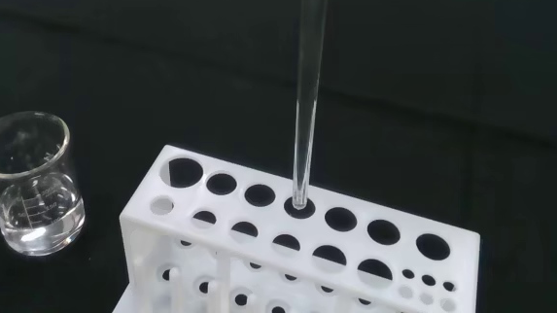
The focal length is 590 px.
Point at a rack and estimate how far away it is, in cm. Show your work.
Pixel: (238, 211)
Edge pixels: (121, 229), (464, 229)
Size in pixels = 464 − 121 = 343 px
Real size ≈ 22.9 cm
Depth = focal length × real size / size in pixels = 590 × 22.9 / 343 = 39.4 cm
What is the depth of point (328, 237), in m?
0.387
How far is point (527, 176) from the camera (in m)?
0.553
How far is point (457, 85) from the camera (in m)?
0.652
